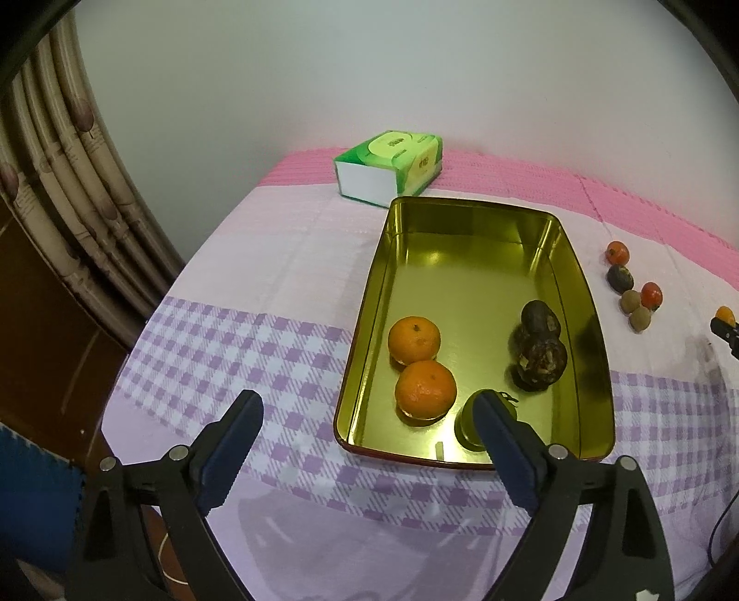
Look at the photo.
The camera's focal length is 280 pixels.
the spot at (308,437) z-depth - 0.190 m.
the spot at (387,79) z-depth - 0.362 m.
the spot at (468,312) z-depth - 0.236 m.
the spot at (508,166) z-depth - 0.397 m.
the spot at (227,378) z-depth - 0.225 m.
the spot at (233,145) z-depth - 0.530 m.
